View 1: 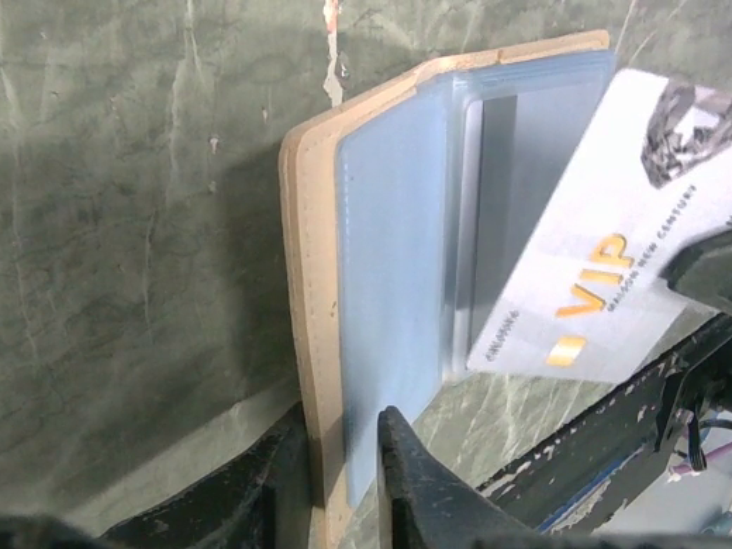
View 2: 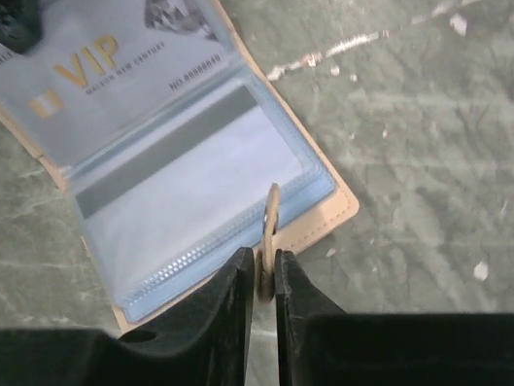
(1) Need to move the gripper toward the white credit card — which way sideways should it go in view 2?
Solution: Left.
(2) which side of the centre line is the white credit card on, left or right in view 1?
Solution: Right.
